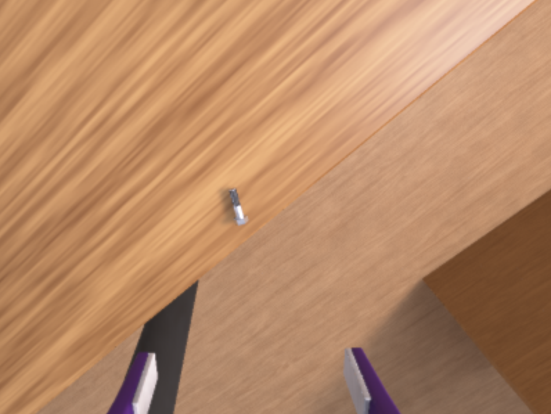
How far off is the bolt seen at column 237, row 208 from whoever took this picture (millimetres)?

approximately 310 millimetres

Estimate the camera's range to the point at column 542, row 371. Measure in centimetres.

approximately 86.2 centimetres

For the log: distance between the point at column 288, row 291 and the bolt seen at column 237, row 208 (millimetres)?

approximately 1030 millimetres

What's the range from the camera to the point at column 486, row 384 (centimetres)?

approximately 147.2 centimetres

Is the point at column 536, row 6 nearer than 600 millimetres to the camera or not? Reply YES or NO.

NO

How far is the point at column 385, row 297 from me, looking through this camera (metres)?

approximately 1.336 metres

